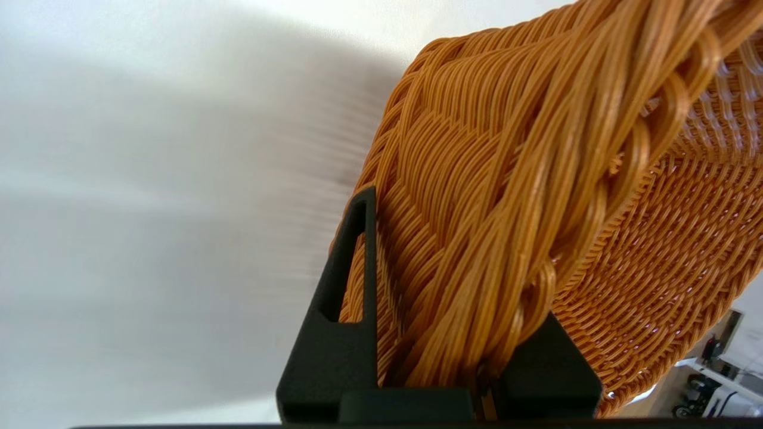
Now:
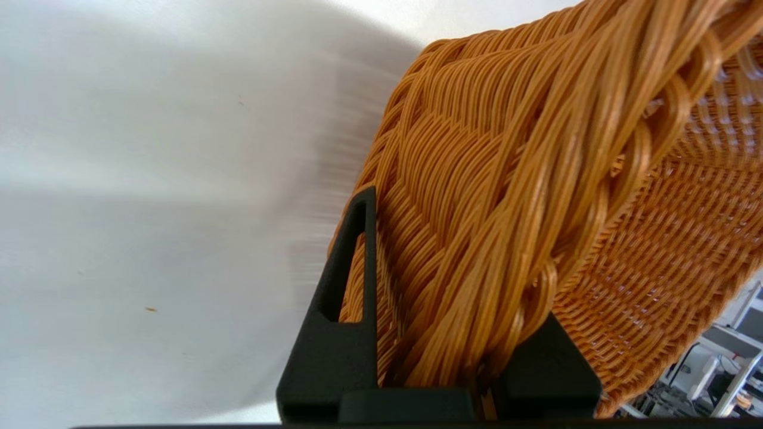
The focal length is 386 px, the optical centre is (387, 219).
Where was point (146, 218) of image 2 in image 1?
[279, 273]
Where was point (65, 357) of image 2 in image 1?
[222, 370]
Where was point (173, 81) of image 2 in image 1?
[305, 184]
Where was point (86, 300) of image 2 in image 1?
[238, 330]
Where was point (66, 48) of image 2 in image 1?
[254, 172]
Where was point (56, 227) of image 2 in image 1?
[231, 281]
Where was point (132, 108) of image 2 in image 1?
[281, 203]
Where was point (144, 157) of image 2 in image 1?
[284, 233]
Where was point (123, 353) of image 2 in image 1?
[253, 369]
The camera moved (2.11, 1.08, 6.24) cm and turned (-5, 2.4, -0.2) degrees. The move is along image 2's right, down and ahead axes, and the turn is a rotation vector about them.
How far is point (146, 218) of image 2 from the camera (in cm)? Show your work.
In image 1: (279, 273)
Lens distortion: small
Corrected for the turn = (279, 273) rotated by (5, -2.4, 0.2) degrees = (262, 239)
Shift in x = 262 - 146 = 116 px
Pixels from centre = 262 - 387 = -125 px
Depth = (focal length * move right - pixels from centre * move ahead) / shift = (386 * 2.11 - (-125) * 6.24) / 116 = (814.46 - (-780)) / 116 = 1594.46 / 116 = 13.7 cm
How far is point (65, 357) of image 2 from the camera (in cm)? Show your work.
In image 1: (222, 370)
Lens distortion: small
Corrected for the turn = (222, 370) rotated by (5, -2.4, 0.2) degrees = (207, 334)
Shift in x = 207 - 65 = 142 px
Pixels from centre = 207 - 387 = -180 px
Depth = (focal length * move right - pixels from centre * move ahead) / shift = (386 * 2.11 - (-180) * 6.24) / 142 = (814.46 - (-1123.2)) / 142 = 1937.66 / 142 = 13.6 cm
